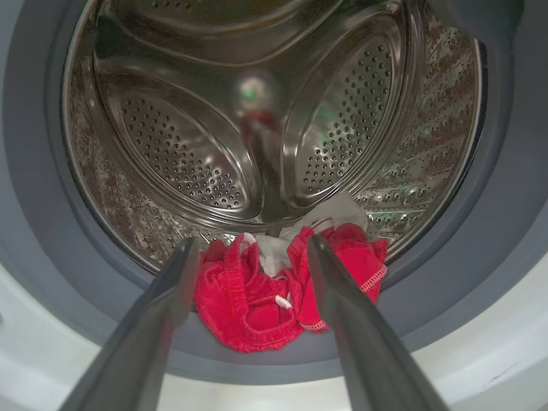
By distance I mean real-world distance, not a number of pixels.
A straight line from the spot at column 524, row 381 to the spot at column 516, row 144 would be 0.208 m long.
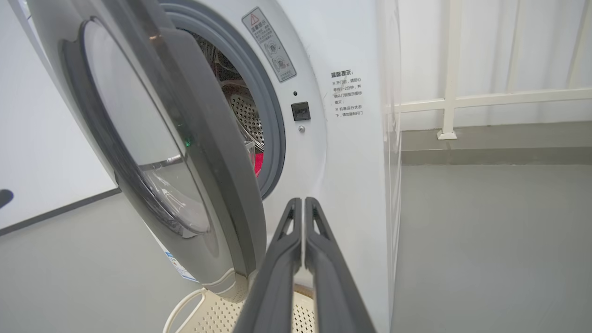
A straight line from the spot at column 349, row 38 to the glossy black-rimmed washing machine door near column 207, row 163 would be 0.174 m long.
